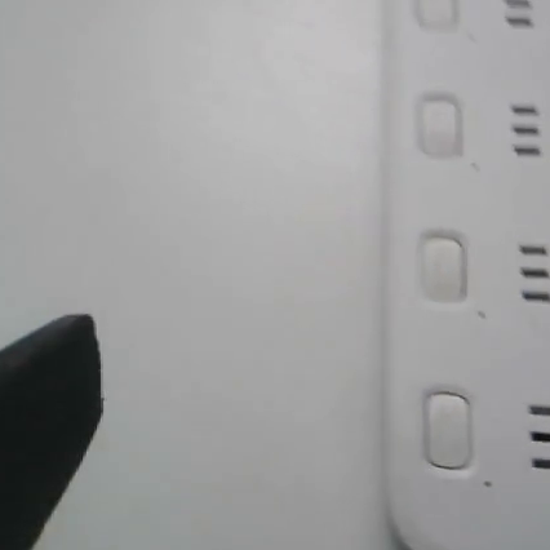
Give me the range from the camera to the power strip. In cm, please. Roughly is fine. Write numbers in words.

Eighteen centimetres.

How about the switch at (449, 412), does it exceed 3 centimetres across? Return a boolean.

False

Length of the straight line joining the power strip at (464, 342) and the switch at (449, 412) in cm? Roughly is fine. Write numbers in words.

Two centimetres.

